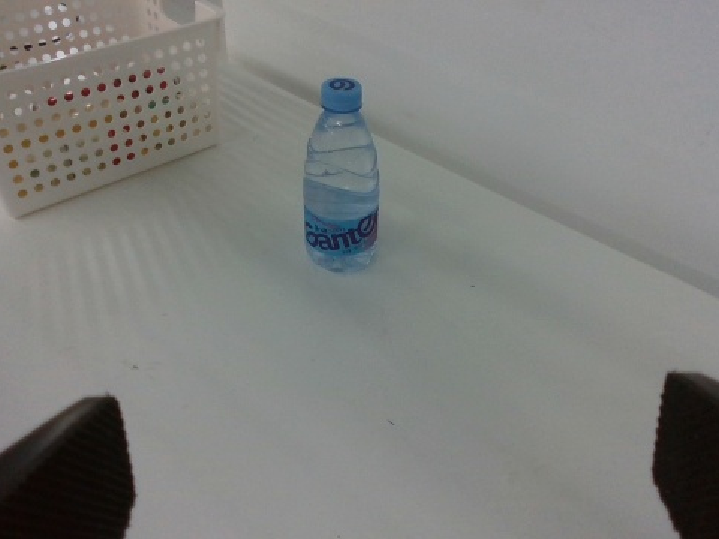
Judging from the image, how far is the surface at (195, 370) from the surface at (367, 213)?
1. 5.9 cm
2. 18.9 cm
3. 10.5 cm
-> 2.
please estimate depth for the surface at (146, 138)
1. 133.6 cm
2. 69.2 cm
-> 2.
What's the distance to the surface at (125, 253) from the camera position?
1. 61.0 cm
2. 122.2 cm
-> 1.
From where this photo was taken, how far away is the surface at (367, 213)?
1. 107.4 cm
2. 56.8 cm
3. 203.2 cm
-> 2.
